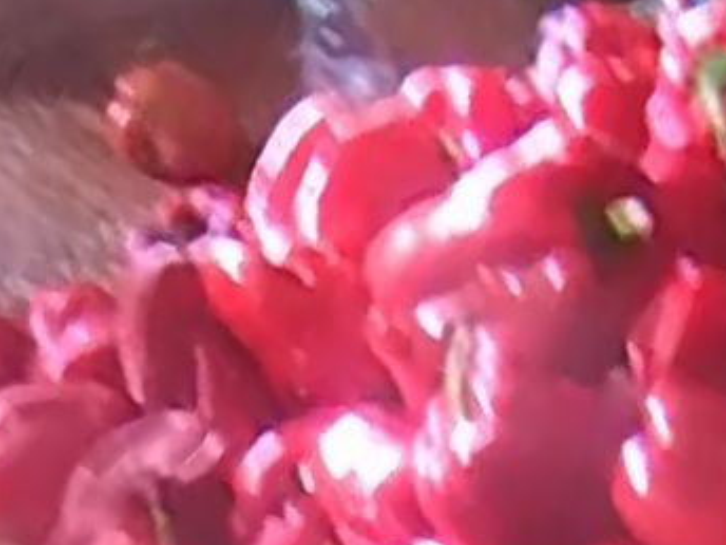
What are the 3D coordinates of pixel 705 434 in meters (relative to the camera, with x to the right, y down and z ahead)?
(0.132, 0.062, 0.643)

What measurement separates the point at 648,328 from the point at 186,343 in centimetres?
27.4

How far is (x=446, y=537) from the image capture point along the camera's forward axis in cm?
65.4

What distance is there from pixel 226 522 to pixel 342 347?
0.095 metres

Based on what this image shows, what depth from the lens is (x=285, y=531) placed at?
0.741 metres

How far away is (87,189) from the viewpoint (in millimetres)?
1263

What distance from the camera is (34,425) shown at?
857 mm

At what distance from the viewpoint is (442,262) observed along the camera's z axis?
2.456ft

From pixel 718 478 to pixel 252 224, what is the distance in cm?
32.6

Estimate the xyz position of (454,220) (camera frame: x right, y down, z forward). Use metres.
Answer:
(0.040, -0.023, 0.748)

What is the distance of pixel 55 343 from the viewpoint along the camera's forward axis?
0.948 metres

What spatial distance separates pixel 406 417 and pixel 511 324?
0.280ft

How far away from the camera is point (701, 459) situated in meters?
0.624

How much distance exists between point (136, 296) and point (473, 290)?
25.5 centimetres

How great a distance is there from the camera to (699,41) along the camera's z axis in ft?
2.563

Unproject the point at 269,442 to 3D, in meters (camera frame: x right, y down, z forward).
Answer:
(-0.042, 0.077, 0.780)

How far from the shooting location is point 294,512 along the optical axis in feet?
2.442

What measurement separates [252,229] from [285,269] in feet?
0.152
